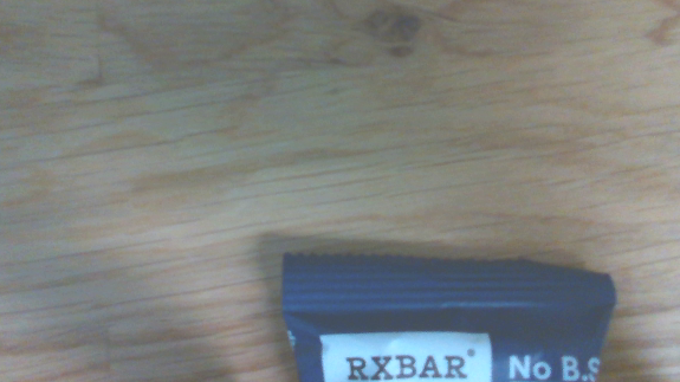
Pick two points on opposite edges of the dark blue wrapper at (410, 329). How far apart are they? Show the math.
Actual size ≈ 6.1 cm
Edges: (288, 328), (606, 333)
Size in pixels = √((606 − 288)² + (333 − 328)²) = 318 px
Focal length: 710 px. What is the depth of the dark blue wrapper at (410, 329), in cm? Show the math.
Distance from the camera = focal length × actual size / size in pixels = 710 × 6.1 / 318 = 13.6 cm
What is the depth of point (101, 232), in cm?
15.5
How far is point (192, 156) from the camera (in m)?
0.155
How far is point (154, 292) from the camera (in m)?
0.154
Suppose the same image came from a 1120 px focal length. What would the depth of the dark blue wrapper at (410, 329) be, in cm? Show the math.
Distance from the camera = focal length × actual size / size in pixels = 1120 × 6.1 / 318 = 21.5 cm
